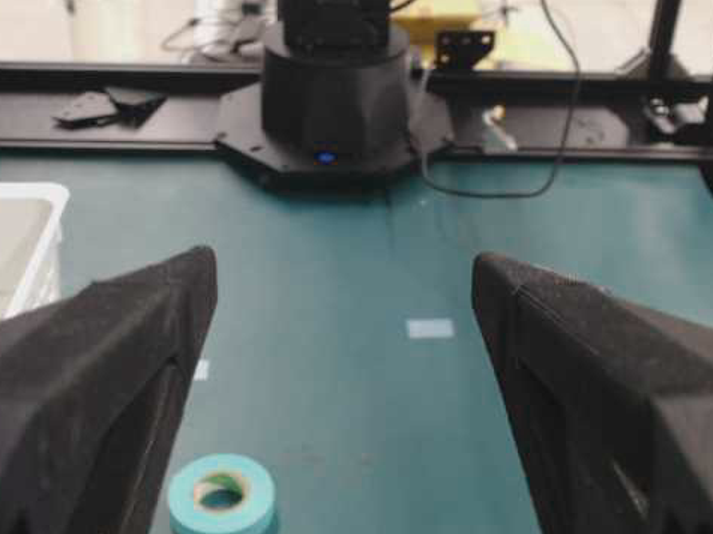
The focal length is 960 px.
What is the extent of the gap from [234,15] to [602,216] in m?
2.873

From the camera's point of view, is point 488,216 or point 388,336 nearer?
point 388,336

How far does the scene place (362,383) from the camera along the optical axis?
57.9 cm

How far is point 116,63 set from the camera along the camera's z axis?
3.143 feet

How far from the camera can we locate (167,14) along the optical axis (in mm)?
3412

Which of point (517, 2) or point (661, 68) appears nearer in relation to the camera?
point (661, 68)

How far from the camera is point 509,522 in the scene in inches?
19.45

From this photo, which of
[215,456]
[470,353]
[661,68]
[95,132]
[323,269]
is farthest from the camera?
[661,68]

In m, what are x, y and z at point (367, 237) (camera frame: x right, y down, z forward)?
(0.008, -0.022, 0.715)

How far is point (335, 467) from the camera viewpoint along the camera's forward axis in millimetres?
521

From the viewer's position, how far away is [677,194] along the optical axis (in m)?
0.789

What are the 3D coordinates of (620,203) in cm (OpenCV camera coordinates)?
(21.2, -5.1, 77.3)

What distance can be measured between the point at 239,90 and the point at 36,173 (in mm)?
211

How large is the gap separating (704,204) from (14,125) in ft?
1.987

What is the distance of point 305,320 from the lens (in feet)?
2.058

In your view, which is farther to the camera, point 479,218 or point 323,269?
point 479,218

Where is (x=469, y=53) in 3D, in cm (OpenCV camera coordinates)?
(11.5, -21.8, 97.1)

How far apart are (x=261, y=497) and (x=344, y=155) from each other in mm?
367

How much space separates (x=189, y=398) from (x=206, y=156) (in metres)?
0.306

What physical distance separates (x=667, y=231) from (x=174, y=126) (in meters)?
0.437

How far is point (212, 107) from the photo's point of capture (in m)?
0.908

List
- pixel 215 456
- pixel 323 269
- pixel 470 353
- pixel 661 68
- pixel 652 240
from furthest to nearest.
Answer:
pixel 661 68
pixel 652 240
pixel 323 269
pixel 470 353
pixel 215 456

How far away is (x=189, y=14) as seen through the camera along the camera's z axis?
3416 millimetres
